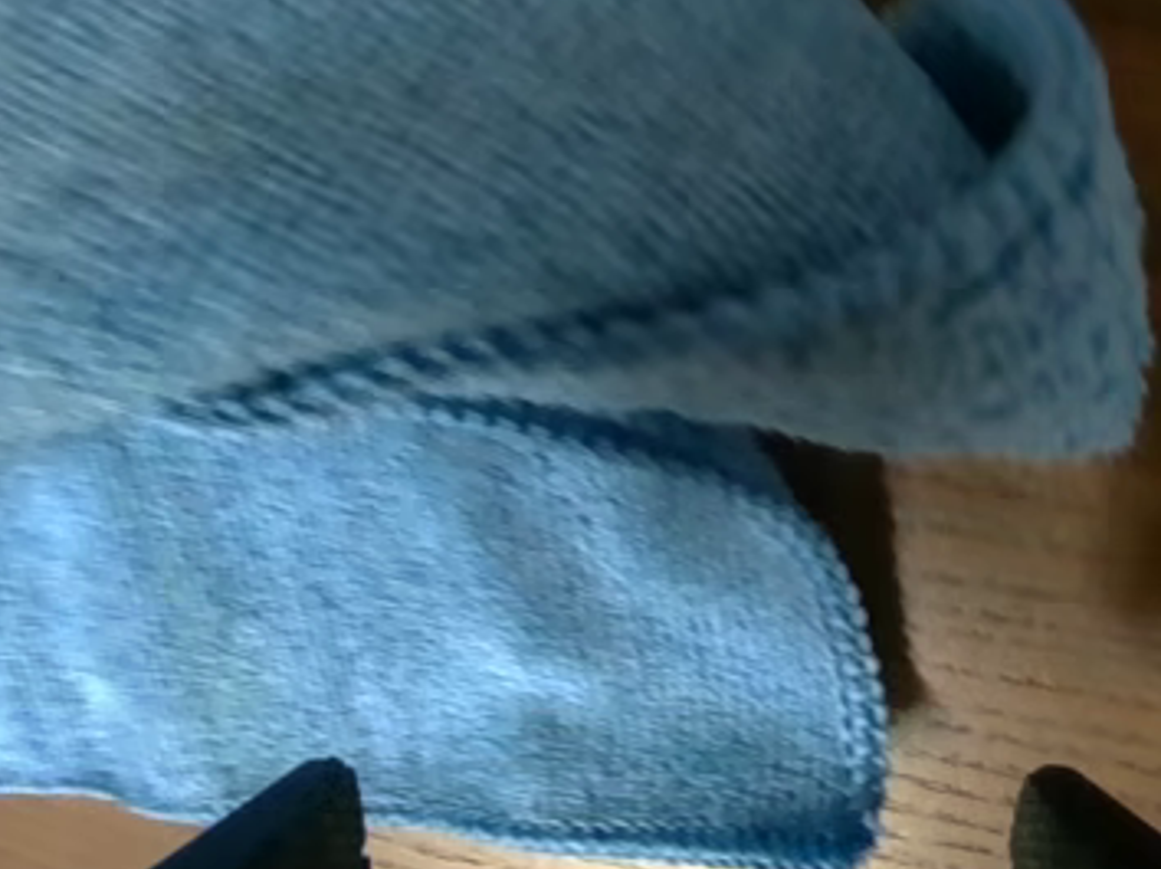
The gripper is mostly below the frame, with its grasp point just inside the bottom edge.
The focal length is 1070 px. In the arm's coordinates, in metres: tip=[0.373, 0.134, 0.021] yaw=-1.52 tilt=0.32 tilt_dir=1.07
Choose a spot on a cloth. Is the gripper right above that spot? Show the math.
Cloth: pixel (270, 231)
Where the gripper would land: (746, 701)
Offset right in the picture ≈ -0.020 m
Offset up in the picture ≈ 0.055 m
Picture right, in the arm's axes = (cos(yaw), sin(yaw)) = (cos(-1.52), sin(-1.52)) = (0.051, -0.999)
Picture up, in the arm's axes = (-sin(yaw), cos(yaw)) = (0.999, 0.051)
Move = offset right × picture right + offset up × picture up = -0.020 × (0.051, -0.999) + 0.055 × (0.999, 0.051) = (0.054, 0.023) m
Target = tip + move = (0.373, 0.134) + (0.054, 0.023) = (0.427, 0.157) m
Length of the move = √(0.054² + 0.023²) = 0.059 m
Lined up (within 0.02 m)? 0.059 ≥ 0.02, so no
